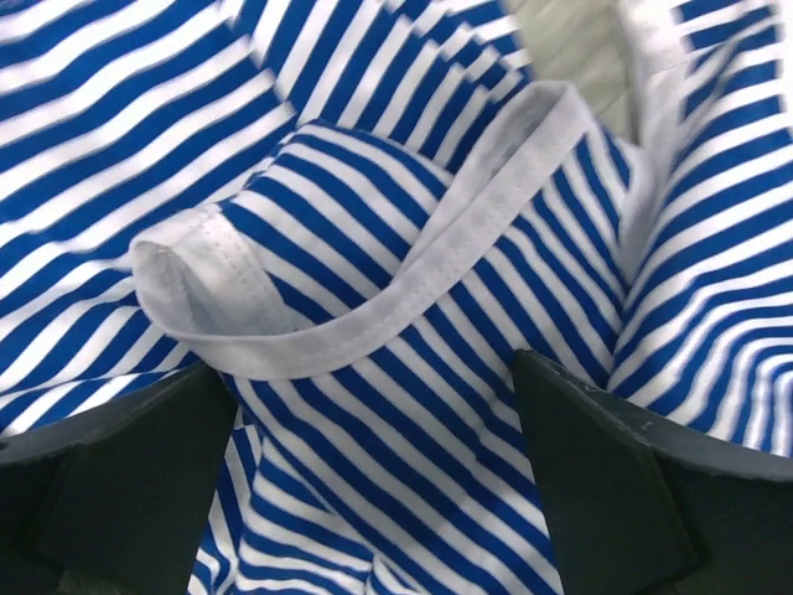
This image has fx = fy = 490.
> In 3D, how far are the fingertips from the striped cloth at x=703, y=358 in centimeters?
The striped cloth at x=703, y=358 is 9.3 centimeters away.
